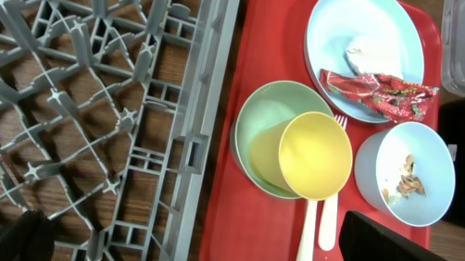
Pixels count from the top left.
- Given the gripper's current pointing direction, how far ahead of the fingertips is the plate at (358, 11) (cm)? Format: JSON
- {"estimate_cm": 35.9}
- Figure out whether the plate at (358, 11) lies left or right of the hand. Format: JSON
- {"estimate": "right"}
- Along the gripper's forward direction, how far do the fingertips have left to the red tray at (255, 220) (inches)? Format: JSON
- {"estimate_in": 7.1}
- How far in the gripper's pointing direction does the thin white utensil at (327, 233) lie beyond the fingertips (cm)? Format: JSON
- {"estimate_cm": 18.3}
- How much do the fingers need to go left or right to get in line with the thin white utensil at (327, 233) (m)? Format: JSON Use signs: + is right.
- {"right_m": 0.152}
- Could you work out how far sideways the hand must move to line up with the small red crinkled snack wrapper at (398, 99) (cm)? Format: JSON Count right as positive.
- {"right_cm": 24.6}
